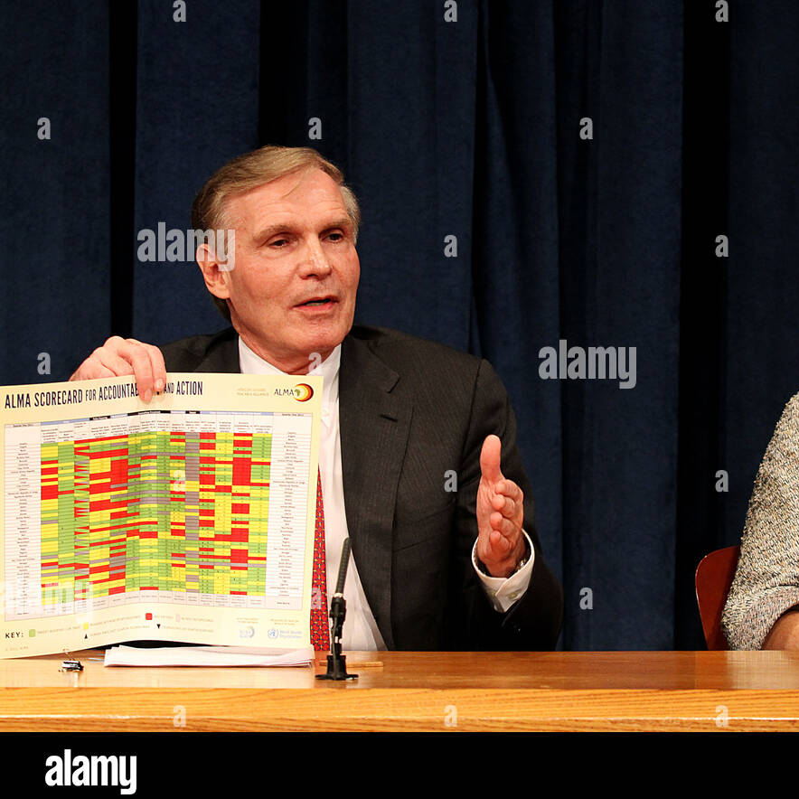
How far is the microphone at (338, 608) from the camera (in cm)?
520.5
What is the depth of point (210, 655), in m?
5.235
